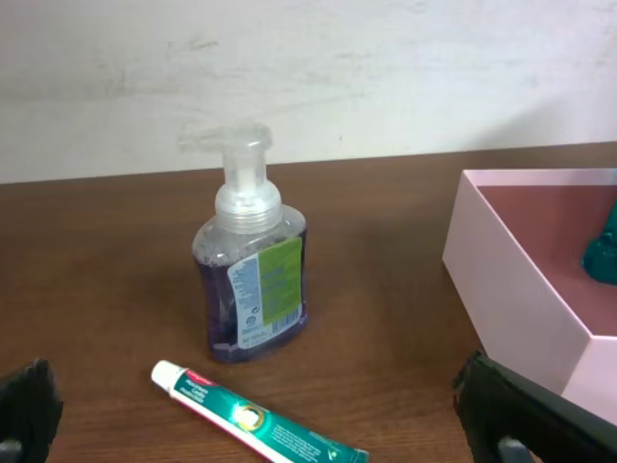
Input: If the screen darkens row by row starting at the bottom, which of the soap pump bottle seen at (x=251, y=239) or the toothpaste tube goes dark first?
Output: the toothpaste tube
Input: If you stood opposite the camera facing the lens, which side is the shallow white-walled box seen at (x=576, y=329) on, left or right?
Output: left
Input: For a person standing where the camera is and facing the same way, which hand, left or right, is farther from the shallow white-walled box seen at (x=576, y=329)?
Output: left
